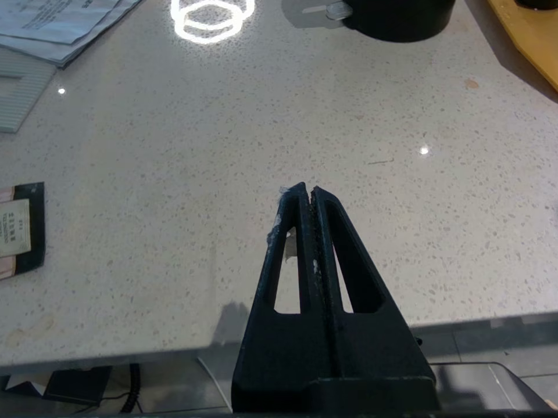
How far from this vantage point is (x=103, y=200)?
346mm

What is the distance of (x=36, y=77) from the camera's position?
1.411 ft

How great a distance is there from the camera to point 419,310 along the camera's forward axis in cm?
29.2

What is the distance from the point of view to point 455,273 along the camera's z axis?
0.307m

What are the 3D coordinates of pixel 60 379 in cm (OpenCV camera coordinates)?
(-51.7, 40.4, 87.4)

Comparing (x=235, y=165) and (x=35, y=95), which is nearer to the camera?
(x=235, y=165)

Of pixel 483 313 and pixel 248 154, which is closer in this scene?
pixel 483 313

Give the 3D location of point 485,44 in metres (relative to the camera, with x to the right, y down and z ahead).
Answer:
(0.245, -0.196, 0.450)

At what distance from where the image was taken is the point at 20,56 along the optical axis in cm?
45.1

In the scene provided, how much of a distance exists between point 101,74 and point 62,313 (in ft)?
0.916

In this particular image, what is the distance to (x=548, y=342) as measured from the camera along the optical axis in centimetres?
110.7

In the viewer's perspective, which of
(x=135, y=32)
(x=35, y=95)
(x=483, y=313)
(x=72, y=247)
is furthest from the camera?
(x=135, y=32)

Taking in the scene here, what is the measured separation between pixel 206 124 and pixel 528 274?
324 millimetres

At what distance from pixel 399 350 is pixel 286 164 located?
11.63 inches

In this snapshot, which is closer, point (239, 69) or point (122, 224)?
point (122, 224)

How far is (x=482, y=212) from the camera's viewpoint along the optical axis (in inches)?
13.18

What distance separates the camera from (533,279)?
305 mm

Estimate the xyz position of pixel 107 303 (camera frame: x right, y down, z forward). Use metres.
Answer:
(-0.137, 0.076, 0.298)

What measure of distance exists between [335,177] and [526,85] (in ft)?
0.820

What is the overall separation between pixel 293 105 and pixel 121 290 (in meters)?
0.248

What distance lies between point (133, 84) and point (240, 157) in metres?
0.166

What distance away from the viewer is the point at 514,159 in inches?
14.28

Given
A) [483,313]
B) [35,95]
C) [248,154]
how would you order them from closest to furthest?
1. [483,313]
2. [248,154]
3. [35,95]
